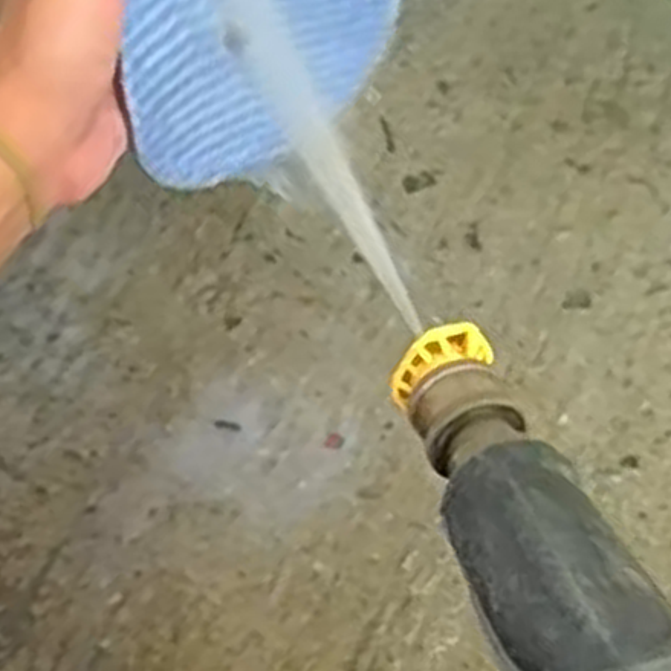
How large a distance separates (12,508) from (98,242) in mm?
138

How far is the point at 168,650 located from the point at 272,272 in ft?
0.616

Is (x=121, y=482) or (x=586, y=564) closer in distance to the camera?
(x=586, y=564)

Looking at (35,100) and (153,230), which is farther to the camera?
(153,230)

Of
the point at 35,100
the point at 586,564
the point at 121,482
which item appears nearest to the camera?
the point at 586,564

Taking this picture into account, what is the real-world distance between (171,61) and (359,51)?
8.7cm

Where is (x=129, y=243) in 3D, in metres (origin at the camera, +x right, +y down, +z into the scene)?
(-0.103, -0.045, 0.613)

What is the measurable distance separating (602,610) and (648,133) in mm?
466

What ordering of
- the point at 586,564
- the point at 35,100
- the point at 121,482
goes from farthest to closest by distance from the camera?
the point at 121,482 → the point at 35,100 → the point at 586,564

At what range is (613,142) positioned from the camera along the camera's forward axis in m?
0.620

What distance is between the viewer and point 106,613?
0.559 meters

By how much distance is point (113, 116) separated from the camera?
0.482m

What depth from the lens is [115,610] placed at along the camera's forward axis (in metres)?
0.560

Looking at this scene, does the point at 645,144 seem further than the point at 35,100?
Yes

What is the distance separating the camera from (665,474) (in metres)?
0.565

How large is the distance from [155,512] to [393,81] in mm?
252

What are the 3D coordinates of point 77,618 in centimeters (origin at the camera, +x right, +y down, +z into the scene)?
(-12.0, 13.1, 55.8)

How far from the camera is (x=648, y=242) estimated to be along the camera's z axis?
0.603m

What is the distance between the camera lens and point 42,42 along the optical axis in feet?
1.395

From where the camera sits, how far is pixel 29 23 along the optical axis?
42.4cm

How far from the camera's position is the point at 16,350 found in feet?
1.956

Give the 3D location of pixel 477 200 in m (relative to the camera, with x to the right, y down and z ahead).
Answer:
(0.072, -0.068, 0.612)
